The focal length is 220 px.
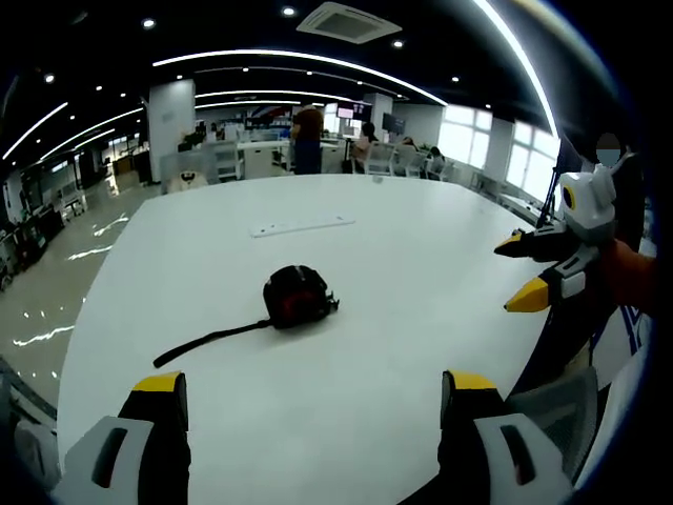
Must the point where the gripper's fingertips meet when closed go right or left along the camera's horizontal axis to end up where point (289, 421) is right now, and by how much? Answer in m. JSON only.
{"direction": "left", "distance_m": 0.038}

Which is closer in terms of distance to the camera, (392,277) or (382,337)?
(382,337)

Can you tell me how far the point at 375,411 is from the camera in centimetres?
21.7

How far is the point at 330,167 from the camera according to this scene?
3340mm

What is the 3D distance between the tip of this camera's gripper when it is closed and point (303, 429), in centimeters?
14.6

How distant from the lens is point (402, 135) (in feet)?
12.598

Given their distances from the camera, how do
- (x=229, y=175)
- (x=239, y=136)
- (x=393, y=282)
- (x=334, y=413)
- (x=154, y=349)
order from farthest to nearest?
(x=239, y=136), (x=229, y=175), (x=393, y=282), (x=154, y=349), (x=334, y=413)

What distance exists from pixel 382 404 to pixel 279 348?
15.3cm

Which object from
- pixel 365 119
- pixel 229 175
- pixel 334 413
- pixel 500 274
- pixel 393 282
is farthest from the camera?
pixel 365 119

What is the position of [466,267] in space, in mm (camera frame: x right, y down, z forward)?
(374, 2, 487)

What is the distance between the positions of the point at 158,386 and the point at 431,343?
342 millimetres

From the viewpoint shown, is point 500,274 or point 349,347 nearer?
point 349,347

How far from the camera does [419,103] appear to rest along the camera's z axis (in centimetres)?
483.8

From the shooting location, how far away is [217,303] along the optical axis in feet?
1.116

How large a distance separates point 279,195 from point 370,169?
2529 millimetres

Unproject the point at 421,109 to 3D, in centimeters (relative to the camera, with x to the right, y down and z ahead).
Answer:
(293.3, -459.6, 485.9)

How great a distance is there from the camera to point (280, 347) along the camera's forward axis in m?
0.286

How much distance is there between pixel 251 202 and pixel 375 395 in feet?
2.245

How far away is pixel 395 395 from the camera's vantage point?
23.5 cm

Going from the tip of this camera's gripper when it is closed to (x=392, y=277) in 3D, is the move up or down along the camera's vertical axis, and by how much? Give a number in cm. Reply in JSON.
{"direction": "up", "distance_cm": 3.8}

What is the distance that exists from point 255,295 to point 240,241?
19.5cm

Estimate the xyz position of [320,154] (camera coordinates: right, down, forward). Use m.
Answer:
(-0.012, -1.562, 2.822)

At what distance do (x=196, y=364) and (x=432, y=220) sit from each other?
0.812m

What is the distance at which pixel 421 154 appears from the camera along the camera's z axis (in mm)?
3277

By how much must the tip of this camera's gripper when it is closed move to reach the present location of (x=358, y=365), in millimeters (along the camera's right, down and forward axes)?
(45, 71, 155)

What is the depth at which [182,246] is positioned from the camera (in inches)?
18.54

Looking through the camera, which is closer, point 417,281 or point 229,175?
point 417,281
